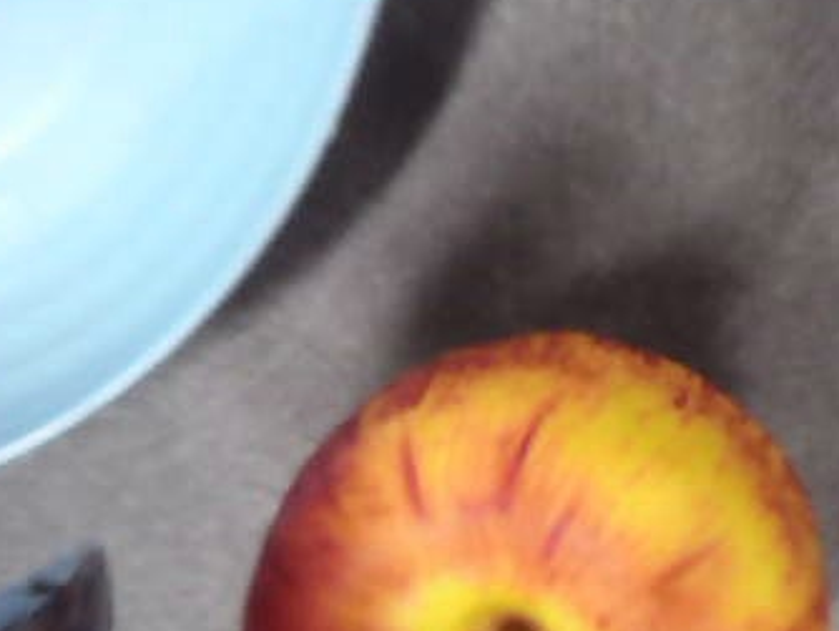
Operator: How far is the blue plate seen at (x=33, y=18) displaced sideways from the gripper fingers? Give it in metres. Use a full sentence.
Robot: The sideways correction needed to align the end effector with the blue plate seen at (x=33, y=18) is 0.071 metres left.
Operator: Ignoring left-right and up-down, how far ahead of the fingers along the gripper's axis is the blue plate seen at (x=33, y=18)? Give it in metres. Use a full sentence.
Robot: In the pointing direction, the distance still to close between the jaws and the blue plate seen at (x=33, y=18) is 0.061 metres.
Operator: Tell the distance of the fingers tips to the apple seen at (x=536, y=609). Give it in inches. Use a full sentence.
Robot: The gap between the jaw tips and the apple seen at (x=536, y=609) is about 0.7 inches.
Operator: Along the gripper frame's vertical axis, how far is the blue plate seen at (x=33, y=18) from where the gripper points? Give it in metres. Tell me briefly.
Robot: Move 0.059 metres up.
